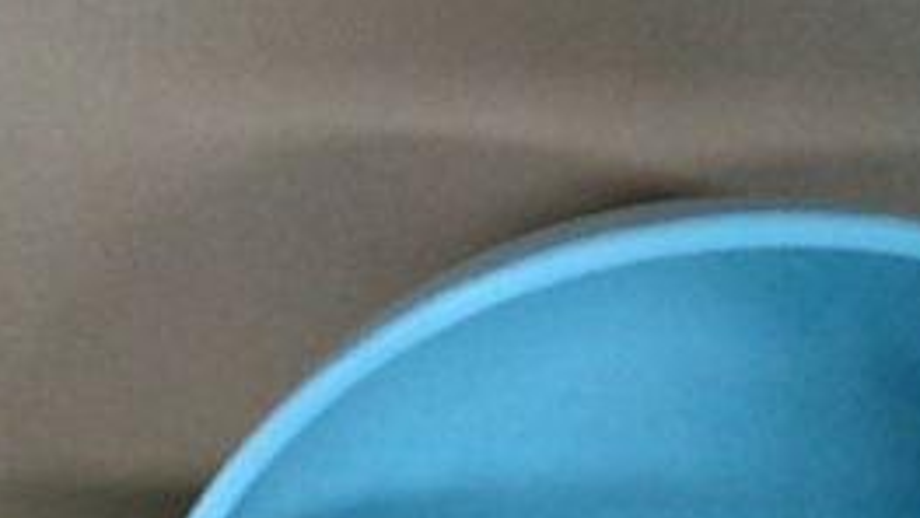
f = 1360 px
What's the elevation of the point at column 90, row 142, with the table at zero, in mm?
0 mm

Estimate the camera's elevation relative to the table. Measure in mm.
174 mm

